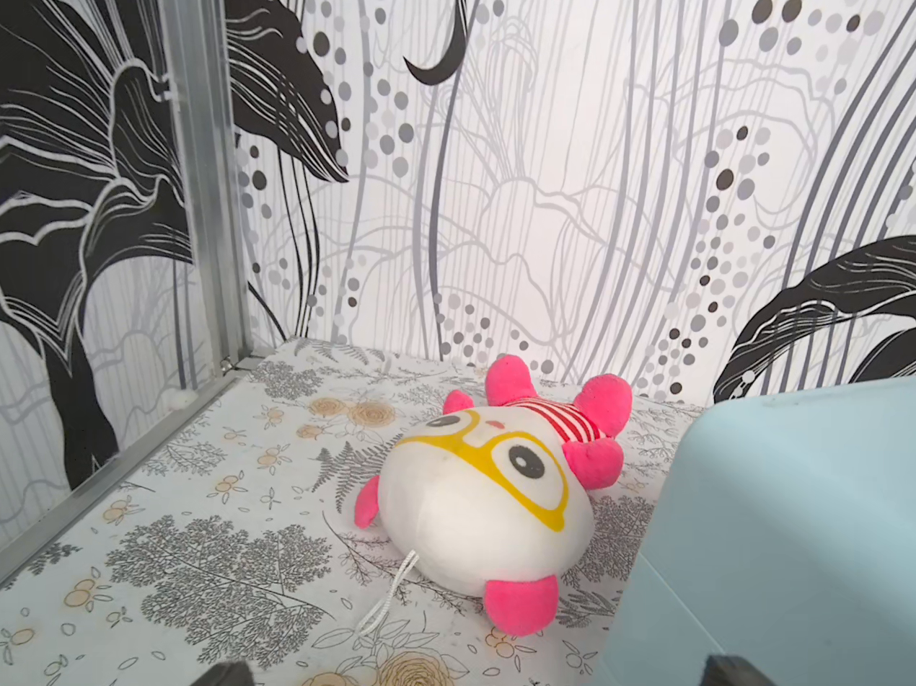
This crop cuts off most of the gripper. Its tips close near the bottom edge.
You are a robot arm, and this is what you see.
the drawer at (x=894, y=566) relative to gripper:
8.7 cm to the right, then 1.5 cm up, then 1.2 cm forward.
